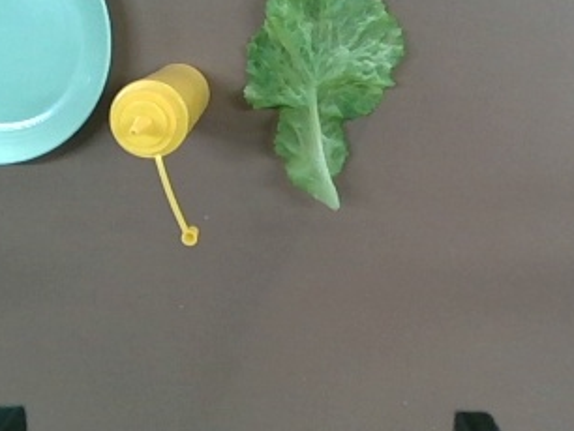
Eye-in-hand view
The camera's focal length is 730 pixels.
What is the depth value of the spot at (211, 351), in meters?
0.635 meters
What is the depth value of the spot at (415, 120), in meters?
0.571 meters
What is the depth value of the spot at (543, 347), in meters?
0.623 meters
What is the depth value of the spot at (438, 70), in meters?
0.557 meters
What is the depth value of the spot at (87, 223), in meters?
0.606 meters
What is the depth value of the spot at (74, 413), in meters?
0.659 meters
